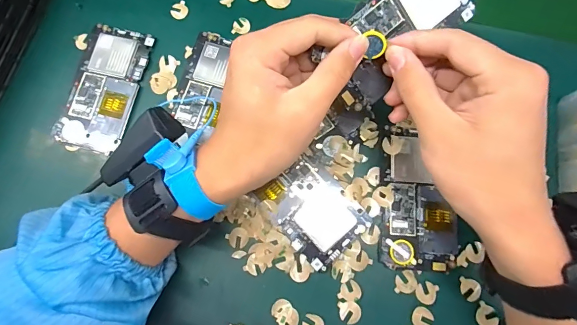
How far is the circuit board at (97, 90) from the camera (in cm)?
35.4
